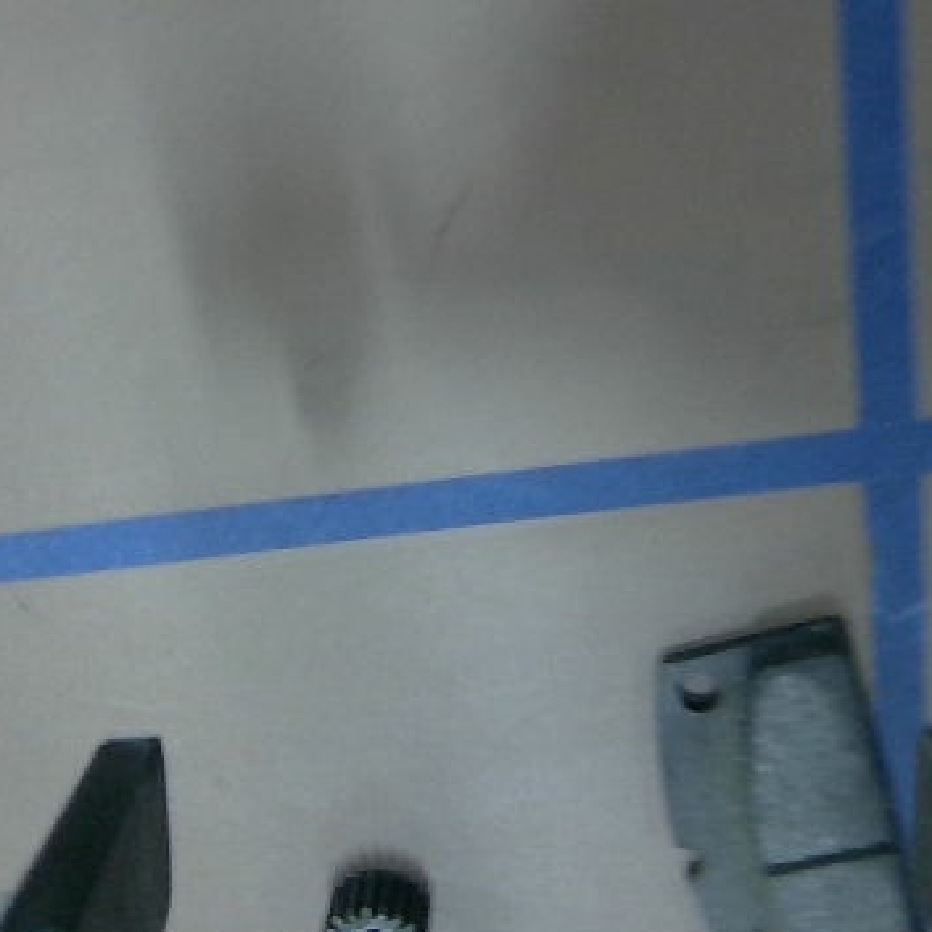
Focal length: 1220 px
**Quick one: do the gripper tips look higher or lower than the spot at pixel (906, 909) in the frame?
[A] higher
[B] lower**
[A]

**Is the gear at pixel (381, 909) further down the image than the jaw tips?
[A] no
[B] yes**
[B]

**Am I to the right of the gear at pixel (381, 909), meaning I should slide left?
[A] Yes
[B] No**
[A]

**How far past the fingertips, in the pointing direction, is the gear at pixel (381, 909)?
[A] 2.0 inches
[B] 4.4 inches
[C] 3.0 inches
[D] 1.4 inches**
[C]

